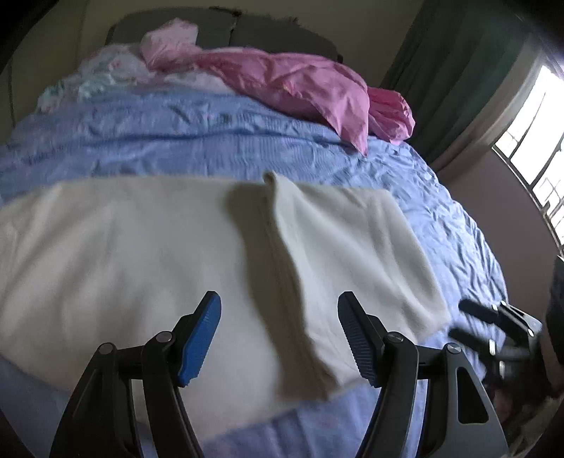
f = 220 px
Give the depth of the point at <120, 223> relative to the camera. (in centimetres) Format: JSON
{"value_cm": 18.0}
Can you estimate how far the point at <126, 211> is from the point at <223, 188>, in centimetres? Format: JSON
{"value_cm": 11.9}
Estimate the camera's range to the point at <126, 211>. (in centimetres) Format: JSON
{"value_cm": 18.9}
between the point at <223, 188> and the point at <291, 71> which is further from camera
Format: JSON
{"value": "point at <291, 71>"}
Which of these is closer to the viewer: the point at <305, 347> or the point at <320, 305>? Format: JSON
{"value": "point at <305, 347>"}
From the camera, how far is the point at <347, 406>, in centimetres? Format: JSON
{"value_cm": 16.1}
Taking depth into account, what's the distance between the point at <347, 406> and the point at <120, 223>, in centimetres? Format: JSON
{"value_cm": 29.9}
